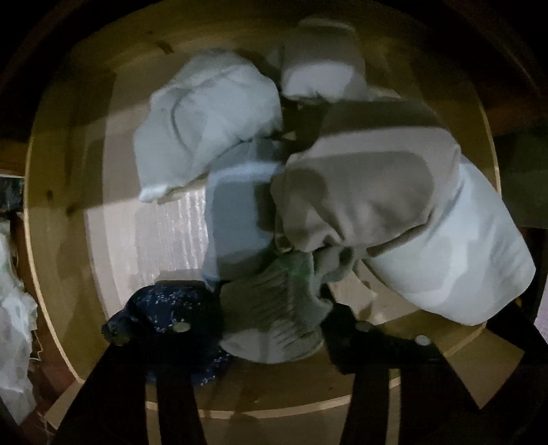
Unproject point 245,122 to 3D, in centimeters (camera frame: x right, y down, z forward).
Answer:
(-1.4, -5.6, 9.5)

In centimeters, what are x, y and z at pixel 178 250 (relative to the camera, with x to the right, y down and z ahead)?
(-6.7, 1.3, 13.9)

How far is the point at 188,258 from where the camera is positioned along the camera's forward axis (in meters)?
0.140

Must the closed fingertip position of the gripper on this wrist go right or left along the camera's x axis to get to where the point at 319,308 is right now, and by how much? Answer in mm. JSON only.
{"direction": "right", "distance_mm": 20}

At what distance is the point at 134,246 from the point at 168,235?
3.2cm

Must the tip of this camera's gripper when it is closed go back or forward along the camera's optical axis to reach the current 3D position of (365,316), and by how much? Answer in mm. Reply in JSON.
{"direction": "forward", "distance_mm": 25}

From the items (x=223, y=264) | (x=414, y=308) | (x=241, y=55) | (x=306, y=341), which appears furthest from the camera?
(x=414, y=308)

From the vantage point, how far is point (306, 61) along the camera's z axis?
0.303ft

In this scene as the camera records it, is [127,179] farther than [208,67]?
Yes

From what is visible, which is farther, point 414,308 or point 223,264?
point 414,308

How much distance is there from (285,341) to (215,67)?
0.146 metres

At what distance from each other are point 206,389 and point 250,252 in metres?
0.115

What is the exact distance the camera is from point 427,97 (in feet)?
0.447

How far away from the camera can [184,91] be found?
90mm

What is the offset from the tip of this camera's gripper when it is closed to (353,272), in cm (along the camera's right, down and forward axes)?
(6.2, -0.4, 2.1)

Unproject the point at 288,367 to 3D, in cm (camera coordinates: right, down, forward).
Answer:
(1.2, 10.6, 14.1)

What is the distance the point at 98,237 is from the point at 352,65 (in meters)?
0.223

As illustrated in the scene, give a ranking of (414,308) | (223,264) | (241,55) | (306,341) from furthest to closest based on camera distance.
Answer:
1. (414,308)
2. (241,55)
3. (223,264)
4. (306,341)

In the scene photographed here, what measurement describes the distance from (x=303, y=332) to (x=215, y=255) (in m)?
0.057

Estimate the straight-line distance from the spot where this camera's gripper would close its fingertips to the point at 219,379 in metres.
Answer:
0.090

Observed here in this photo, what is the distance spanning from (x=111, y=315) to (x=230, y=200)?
162mm

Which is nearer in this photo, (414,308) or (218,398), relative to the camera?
(218,398)

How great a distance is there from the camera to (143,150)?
0.321ft

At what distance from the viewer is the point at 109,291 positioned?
13.8 cm

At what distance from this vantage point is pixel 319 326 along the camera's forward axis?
85 millimetres

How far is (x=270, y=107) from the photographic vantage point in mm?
95

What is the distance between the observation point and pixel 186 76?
0.092m
